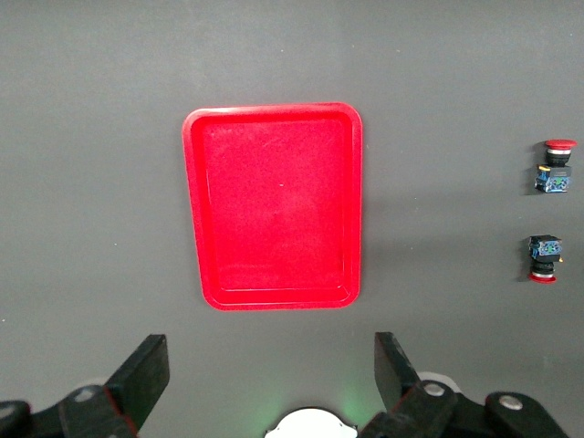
* **depth to the point at <111, 207>:** 58.3 cm
* **3D distance between the point at <11, 226> and the point at <328, 160>:** 54.7 cm
* **the point at <238, 359> or the point at <544, 269> nearer camera:** the point at <544, 269>
* **depth of the point at <328, 160>:** 55.3 cm
